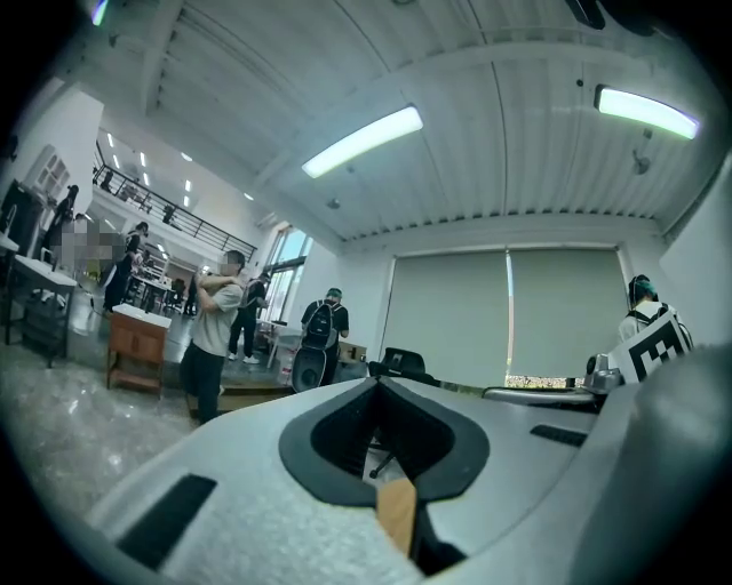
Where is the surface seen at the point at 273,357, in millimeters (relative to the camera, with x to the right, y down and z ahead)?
(-1683, 1145, 2652)

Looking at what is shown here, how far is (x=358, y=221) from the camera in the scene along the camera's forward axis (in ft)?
8.818

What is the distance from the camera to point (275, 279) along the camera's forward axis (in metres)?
4.962

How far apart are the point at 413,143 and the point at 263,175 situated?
1.776 m

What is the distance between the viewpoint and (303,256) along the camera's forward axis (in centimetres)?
446.5

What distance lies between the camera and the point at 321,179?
1.936 meters

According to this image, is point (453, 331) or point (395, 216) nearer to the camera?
point (453, 331)

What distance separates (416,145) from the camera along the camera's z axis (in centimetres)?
132.9

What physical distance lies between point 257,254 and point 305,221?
412.3cm

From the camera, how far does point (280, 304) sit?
14.387 ft

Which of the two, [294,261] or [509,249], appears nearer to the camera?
[509,249]

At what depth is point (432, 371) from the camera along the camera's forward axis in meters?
2.082

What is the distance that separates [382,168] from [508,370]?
2.717 metres

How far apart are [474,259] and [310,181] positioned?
8.135 ft

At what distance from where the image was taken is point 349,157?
1.270 metres

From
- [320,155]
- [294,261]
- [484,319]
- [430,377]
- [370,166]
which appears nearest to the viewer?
[430,377]

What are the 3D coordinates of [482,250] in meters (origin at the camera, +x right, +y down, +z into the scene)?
(1.567, -0.573, 2.166)
